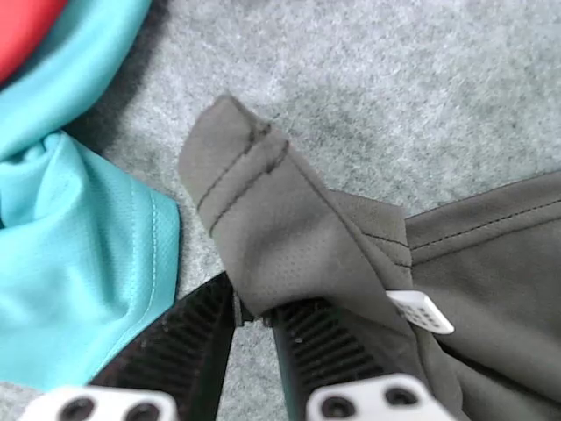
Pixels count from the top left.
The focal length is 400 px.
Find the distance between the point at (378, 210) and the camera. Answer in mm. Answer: Looks like 133 mm.
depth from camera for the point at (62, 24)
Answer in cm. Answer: Maybe 12.0 cm.
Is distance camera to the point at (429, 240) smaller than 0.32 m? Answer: Yep
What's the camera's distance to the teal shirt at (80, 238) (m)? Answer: 0.117 m.
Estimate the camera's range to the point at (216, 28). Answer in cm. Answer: Depth: 13.7 cm.
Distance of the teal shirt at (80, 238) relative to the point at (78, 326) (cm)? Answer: About 3.8 cm apart.
